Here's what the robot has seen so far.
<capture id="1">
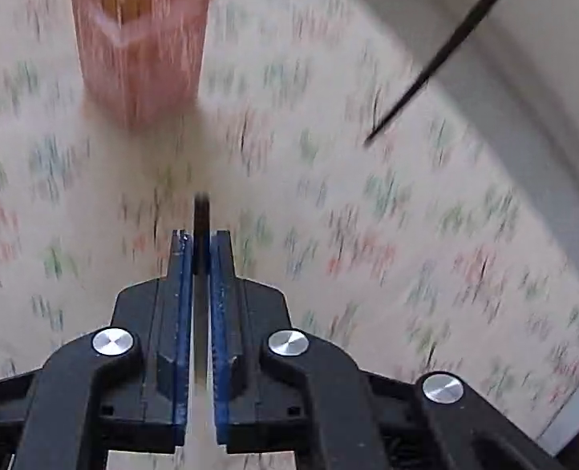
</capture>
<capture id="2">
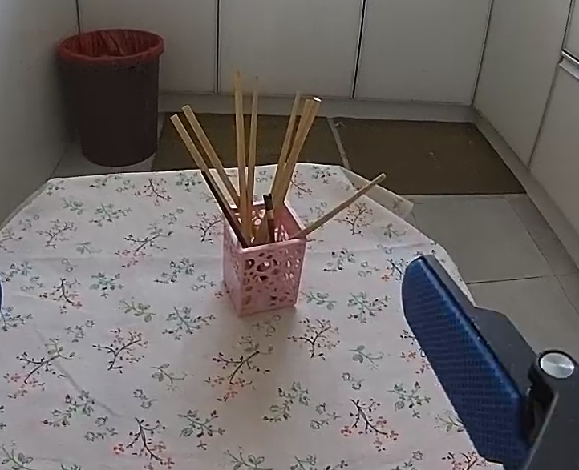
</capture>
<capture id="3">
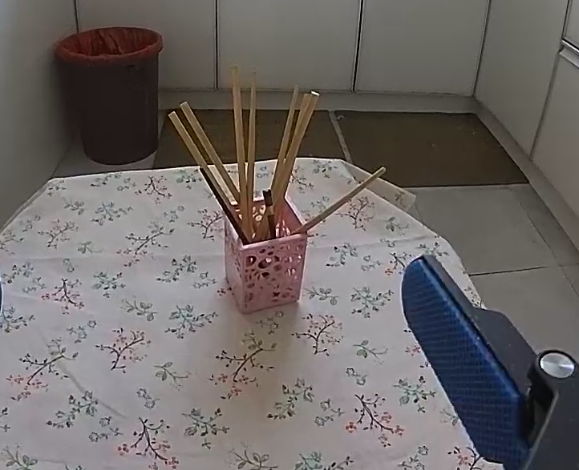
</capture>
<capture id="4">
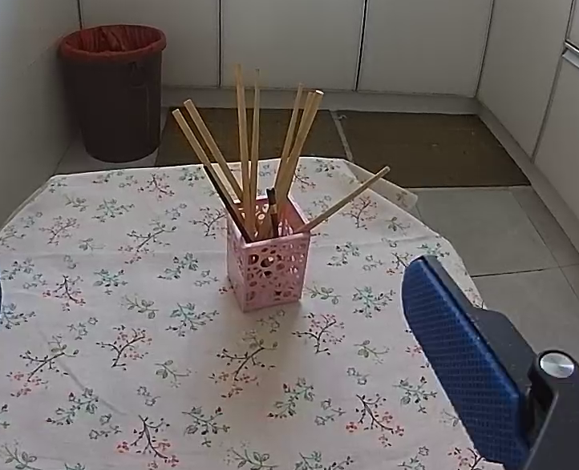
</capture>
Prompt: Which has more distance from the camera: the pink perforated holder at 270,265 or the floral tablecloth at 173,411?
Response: the pink perforated holder

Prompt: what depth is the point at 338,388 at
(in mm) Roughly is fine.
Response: approx. 474 mm

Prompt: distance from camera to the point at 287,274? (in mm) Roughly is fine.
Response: approx. 527 mm

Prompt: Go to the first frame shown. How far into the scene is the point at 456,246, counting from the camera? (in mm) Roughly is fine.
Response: approx. 380 mm

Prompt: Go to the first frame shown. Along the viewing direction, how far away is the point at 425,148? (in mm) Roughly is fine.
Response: approx. 414 mm

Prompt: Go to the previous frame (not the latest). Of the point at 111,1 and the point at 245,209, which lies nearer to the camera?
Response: the point at 245,209

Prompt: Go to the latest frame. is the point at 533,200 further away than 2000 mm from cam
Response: no

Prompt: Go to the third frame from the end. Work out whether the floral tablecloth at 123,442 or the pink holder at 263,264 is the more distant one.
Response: the pink holder

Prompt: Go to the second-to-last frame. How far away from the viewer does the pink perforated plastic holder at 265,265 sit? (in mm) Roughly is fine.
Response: approx. 505 mm

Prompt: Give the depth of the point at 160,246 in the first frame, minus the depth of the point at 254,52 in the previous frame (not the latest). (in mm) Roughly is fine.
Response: -993 mm

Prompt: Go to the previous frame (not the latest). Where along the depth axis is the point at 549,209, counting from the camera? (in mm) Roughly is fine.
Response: approx. 1160 mm

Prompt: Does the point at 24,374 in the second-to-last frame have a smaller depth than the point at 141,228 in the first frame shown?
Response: no

